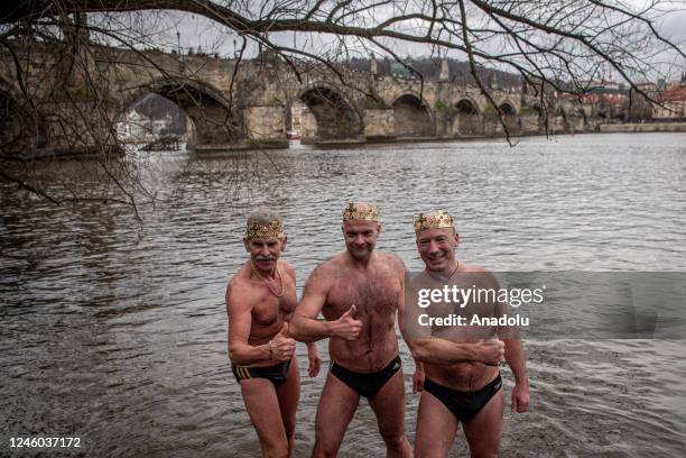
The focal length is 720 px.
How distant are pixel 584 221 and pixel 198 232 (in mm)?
7942

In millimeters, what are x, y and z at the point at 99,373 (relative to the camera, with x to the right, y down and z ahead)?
(-2213, 1307, 6543)

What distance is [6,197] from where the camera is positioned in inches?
890

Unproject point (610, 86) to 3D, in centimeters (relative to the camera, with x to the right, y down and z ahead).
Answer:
(219, -116, 589)

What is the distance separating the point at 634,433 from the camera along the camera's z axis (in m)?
5.05

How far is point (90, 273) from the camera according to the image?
431 inches

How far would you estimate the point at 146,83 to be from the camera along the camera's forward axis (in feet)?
20.4

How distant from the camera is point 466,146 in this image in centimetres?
5681

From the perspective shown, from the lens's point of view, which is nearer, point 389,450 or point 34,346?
point 389,450

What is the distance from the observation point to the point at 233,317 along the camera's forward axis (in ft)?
13.4

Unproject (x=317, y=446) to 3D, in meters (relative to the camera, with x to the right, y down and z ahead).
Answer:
(-0.14, 1.21, 4.01)

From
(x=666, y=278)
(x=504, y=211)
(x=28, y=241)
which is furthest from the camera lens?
(x=504, y=211)

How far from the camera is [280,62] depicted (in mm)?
6371

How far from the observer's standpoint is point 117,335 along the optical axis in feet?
25.4

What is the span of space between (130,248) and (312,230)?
11.6 feet

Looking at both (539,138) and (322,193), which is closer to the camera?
(322,193)

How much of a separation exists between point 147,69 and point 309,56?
1.38 m

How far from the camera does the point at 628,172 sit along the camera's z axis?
90.9 ft

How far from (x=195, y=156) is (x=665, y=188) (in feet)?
95.6

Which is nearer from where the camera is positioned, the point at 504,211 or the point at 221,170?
the point at 504,211

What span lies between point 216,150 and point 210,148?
2.05 m

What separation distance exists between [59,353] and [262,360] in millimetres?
3908

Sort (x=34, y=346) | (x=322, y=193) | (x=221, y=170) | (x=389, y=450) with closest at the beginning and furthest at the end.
(x=389, y=450) → (x=34, y=346) → (x=322, y=193) → (x=221, y=170)
